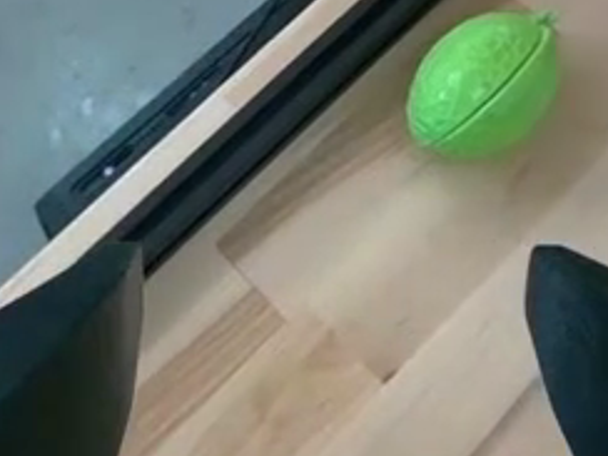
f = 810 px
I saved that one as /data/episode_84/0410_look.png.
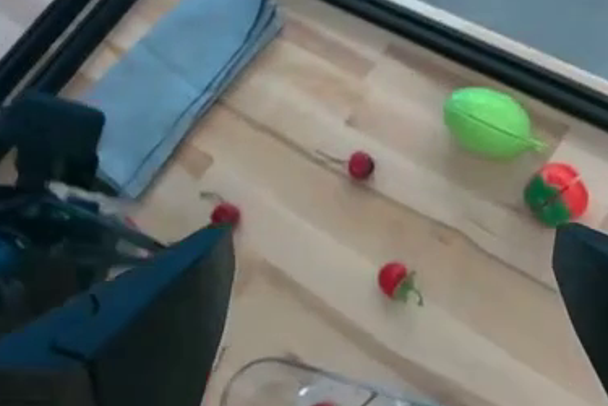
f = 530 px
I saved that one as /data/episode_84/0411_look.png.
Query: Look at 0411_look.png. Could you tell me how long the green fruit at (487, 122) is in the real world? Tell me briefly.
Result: around 7.9 cm
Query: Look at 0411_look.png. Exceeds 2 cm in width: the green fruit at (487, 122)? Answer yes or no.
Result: yes
